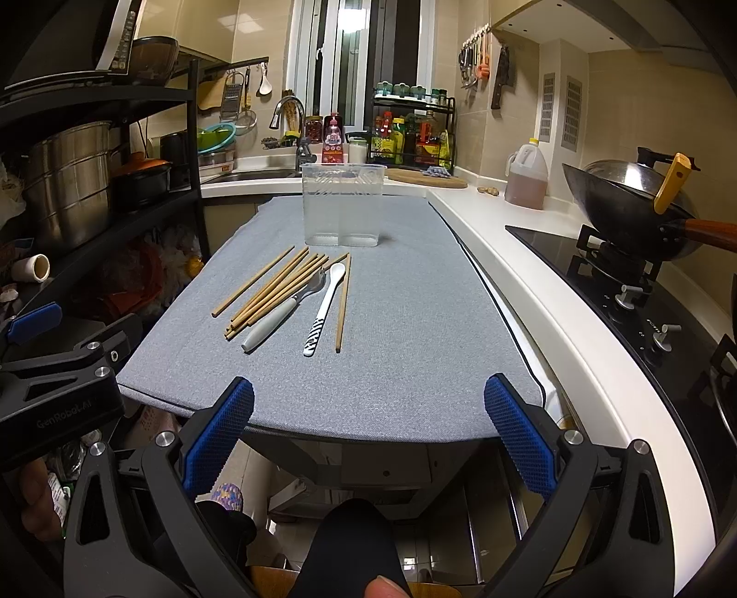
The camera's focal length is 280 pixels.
- Depth reading at the surface at 389,64?
- 1.116 m.
- From where this photo was taken, how far away is the surface at 204,447?
- 0.065 m.
- How much farther from the viewer is the surface at 309,231 than the surface at 364,335?
- 0.205 m.
- Which sits in front relative to the camera, the surface at 407,88 or the surface at 467,252?
- The surface at 467,252.
